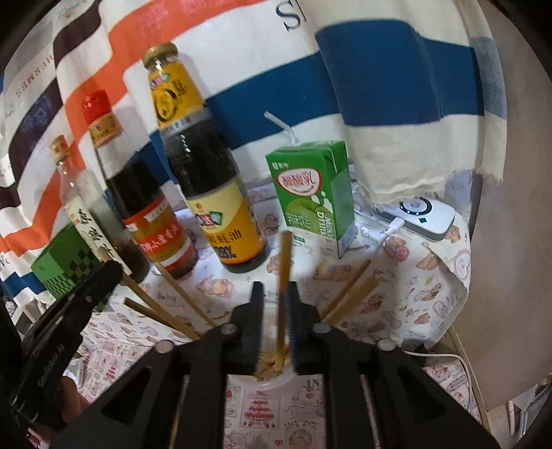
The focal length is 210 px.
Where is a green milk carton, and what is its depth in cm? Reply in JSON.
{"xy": [314, 197], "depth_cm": 18.0}
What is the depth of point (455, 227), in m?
0.176
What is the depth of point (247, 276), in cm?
22.1
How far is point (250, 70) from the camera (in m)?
0.151
